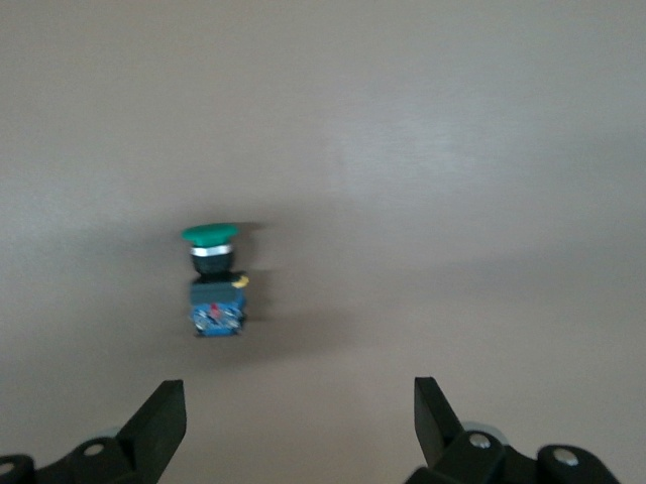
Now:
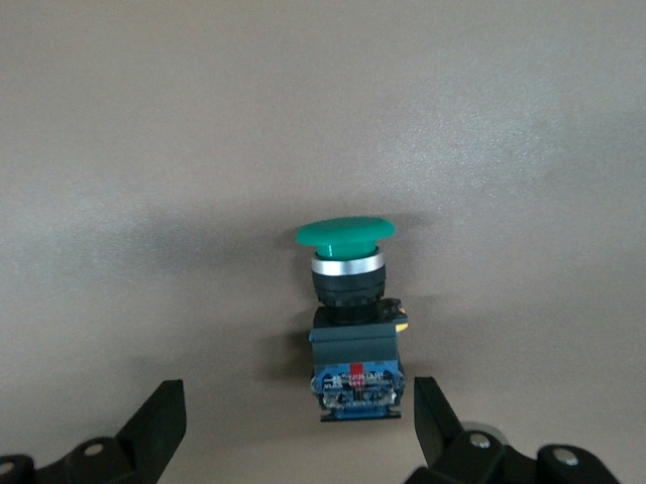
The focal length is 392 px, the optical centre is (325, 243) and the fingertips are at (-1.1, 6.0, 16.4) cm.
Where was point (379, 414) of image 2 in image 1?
[228, 333]
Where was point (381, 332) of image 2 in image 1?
[228, 286]
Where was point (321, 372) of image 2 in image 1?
[194, 309]
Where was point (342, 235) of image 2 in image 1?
[207, 234]
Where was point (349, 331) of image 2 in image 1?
[210, 285]
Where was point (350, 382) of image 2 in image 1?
[210, 315]
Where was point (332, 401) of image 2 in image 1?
[201, 325]
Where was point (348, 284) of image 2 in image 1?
[209, 261]
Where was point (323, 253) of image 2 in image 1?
[196, 244]
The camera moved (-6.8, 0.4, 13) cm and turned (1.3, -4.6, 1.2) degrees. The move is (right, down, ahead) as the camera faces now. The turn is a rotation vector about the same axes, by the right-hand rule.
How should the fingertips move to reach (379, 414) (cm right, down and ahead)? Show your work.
Same point in image 1: (228, 333)
Lens distortion: small
Corrected for the turn = (228, 333) rotated by (-1.3, 4.6, -1.2) degrees = (262, 343)
Parallax in x = 262 - 379 = -117 px
Pixels from centre = 262 - 325 = -63 px
Depth = (focal length * move right - pixels from centre * move ahead) / parallax = (392 * (-6.8) - (-63) * 13) / (-117) = (-2665.6 - (-819)) / (-117) = -1846.6 / (-117) = 15.8 cm
Right of the camera = (x - centre x) * depth / focal length = (379 - 325) * 15.8 / 392 = 2.2 cm
Down from the camera = (y - centre y) * depth / focal length = (414 - 243) * 15.8 / 392 = 6.9 cm
Offset = (right, down, depth) - fingertips = (2.2, 6.9, 15.8) - (-1.1, 6.0, 16.4) = (3.3, 0.9, -0.6) cm
Between the fingers? maybe
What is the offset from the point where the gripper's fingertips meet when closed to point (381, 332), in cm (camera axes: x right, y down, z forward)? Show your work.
Same point in image 1: (228, 286)
Lens distortion: small
Corrected for the turn = (228, 286) rotated by (-1.3, 4.6, -1.2) degrees = (262, 296)
Parallax in x = 262 - 381 = -119 px
Pixels from centre = 262 - 325 = -63 px
Depth = (focal length * move right - pixels from centre * move ahead) / parallax = (392 * (-6.8) - (-63) * 13) / (-119) = (-2665.6 - (-819)) / (-119) = -1846.6 / (-119) = 15.5 cm
Right of the camera = (x - centre x) * depth / focal length = (381 - 325) * 15.5 / 392 = 2.2 cm
Down from the camera = (y - centre y) * depth / focal length = (332 - 243) * 15.5 / 392 = 3.5 cm
Offset = (right, down, depth) - fingertips = (2.2, 3.5, 15.5) - (-1.1, 6.0, 16.4) = (3.3, -2.5, -0.9) cm
Between the fingers? no
